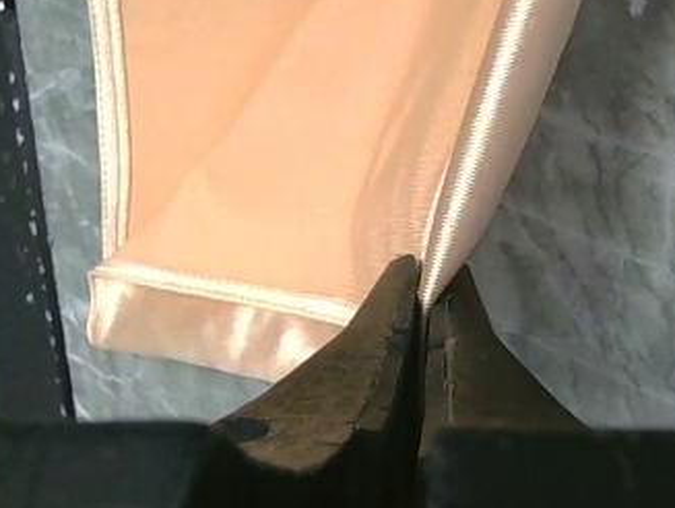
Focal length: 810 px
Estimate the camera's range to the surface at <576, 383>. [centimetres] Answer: 23cm
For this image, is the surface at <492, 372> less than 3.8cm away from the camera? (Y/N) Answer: N
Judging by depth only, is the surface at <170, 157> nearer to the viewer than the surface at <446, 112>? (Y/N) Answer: N
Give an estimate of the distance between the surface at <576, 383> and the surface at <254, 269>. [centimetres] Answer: 11cm
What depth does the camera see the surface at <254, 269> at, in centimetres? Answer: 28cm
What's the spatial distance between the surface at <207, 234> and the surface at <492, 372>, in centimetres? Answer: 21cm
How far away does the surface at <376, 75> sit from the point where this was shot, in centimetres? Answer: 24cm
